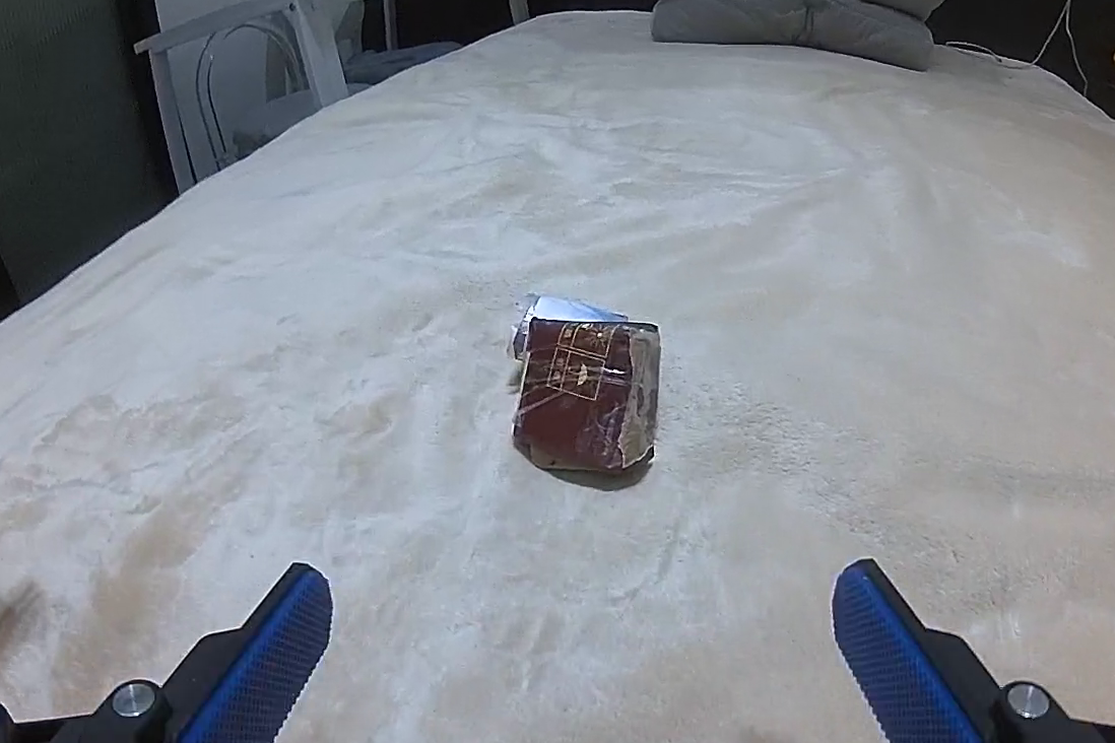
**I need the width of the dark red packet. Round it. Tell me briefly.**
The true width of the dark red packet is 0.05 metres.

